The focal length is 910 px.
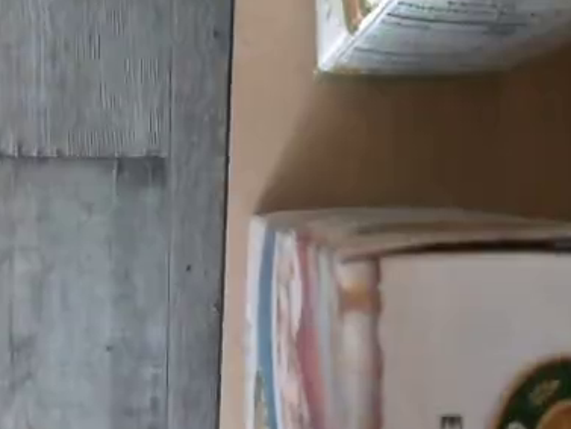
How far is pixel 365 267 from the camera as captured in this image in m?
0.110

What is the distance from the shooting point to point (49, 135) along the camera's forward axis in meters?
0.386

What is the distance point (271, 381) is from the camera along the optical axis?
0.687ft

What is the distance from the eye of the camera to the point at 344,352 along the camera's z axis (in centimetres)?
11.3

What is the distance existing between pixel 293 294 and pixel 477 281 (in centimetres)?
6.9

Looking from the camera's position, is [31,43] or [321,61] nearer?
[321,61]

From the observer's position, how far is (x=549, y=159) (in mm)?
313

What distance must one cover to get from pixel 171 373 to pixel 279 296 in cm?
20.9

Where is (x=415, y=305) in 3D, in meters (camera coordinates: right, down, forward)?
(0.016, 0.011, 0.109)

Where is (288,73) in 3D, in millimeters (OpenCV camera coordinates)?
(1, -48, 310)

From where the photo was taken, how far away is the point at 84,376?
0.387 m

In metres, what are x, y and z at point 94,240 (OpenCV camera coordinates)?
(-0.081, 0.011, 0.387)

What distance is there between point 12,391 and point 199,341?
8.0 cm

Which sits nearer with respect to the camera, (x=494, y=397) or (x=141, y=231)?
(x=494, y=397)

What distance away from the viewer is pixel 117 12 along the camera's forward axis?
38.7 centimetres

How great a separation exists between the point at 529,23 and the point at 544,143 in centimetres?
11.2

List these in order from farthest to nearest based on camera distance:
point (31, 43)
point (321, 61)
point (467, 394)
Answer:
point (31, 43) → point (321, 61) → point (467, 394)

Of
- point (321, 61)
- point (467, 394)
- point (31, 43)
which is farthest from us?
point (31, 43)

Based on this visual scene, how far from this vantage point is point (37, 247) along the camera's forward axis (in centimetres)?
38.6

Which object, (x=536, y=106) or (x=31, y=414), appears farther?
(x=31, y=414)

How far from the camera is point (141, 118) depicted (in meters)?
0.387

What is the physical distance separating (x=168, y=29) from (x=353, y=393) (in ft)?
0.983

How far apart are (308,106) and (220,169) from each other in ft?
0.287
